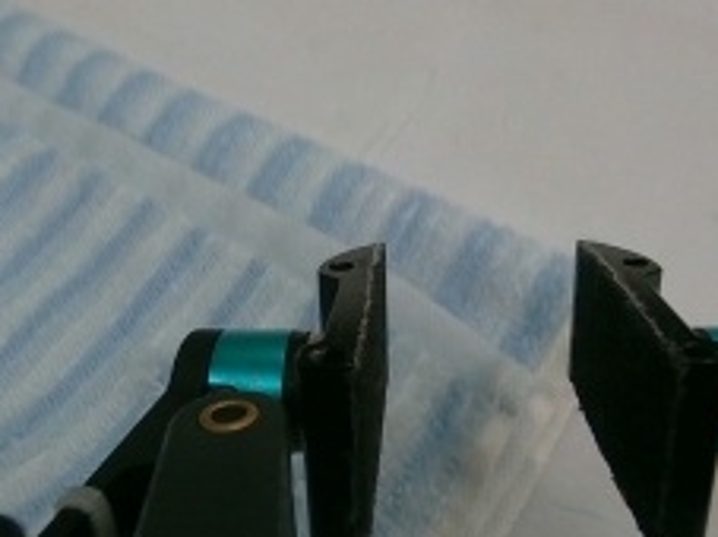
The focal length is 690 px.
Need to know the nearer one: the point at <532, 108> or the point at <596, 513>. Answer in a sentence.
The point at <596, 513> is closer.

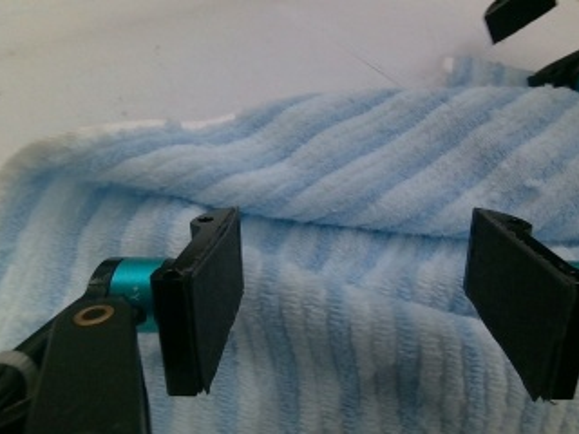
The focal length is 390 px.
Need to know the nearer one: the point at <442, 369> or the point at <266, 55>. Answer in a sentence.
The point at <442, 369> is closer.

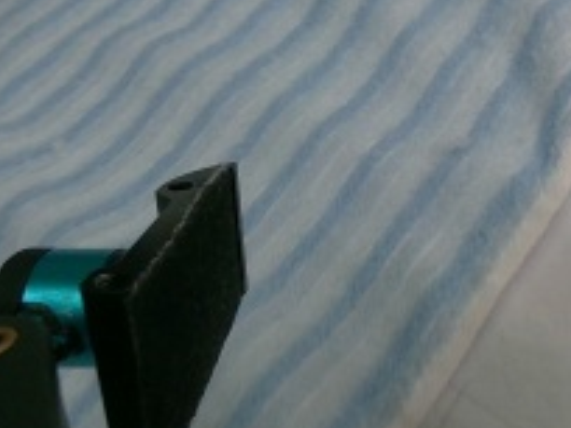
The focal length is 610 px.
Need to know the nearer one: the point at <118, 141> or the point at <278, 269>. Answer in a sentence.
The point at <278, 269> is closer.

